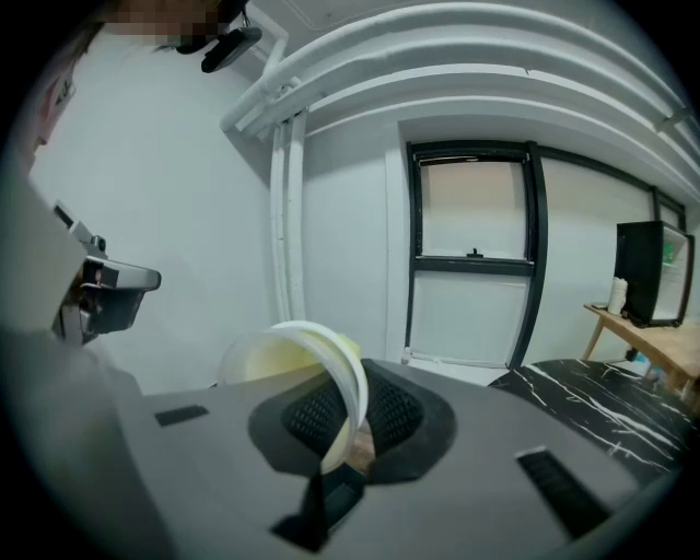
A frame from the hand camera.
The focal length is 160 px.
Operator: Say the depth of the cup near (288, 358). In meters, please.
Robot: 0.105 meters.
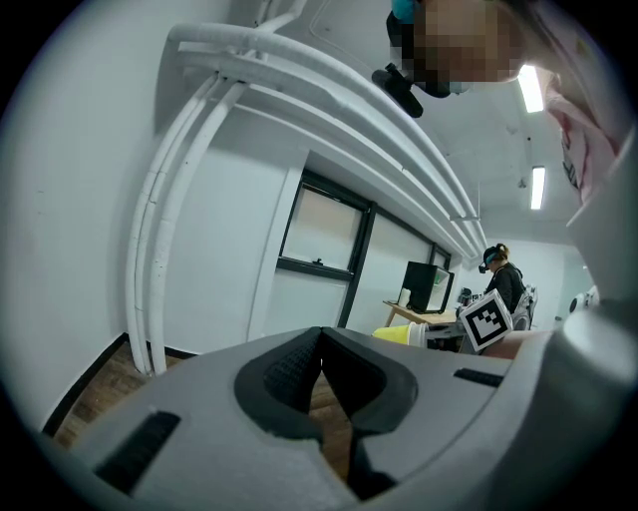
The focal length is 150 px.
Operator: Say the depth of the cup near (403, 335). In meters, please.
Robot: 0.227 meters.
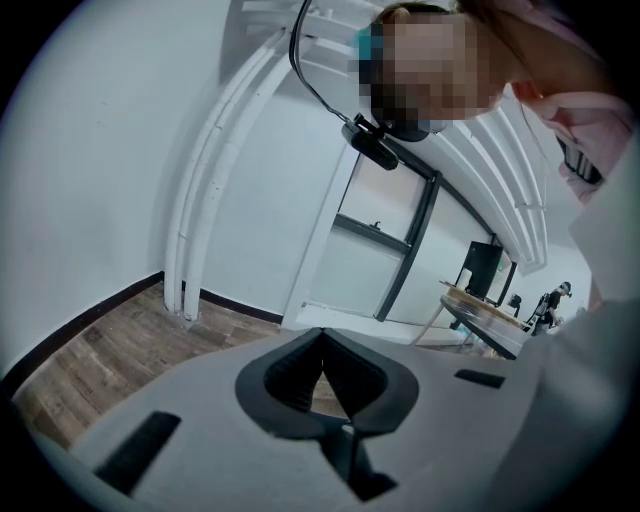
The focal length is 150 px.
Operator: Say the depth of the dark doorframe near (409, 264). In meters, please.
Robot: 1.380 meters.
